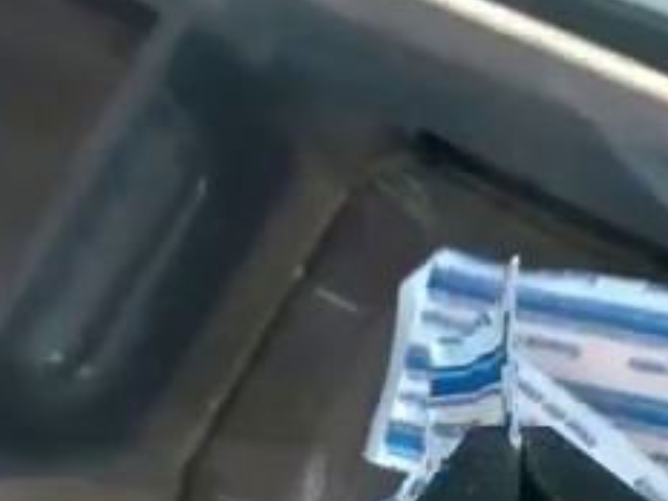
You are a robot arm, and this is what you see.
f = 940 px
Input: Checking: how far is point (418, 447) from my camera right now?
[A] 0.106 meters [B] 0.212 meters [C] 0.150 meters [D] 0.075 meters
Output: B
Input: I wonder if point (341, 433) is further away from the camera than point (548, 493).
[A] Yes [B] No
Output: A
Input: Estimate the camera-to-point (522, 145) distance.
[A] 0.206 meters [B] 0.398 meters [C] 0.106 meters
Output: A
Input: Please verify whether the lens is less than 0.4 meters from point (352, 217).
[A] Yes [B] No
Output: A
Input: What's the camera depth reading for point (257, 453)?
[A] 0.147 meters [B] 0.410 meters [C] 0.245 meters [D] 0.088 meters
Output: C
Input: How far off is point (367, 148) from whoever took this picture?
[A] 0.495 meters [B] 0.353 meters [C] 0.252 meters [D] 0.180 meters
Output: C
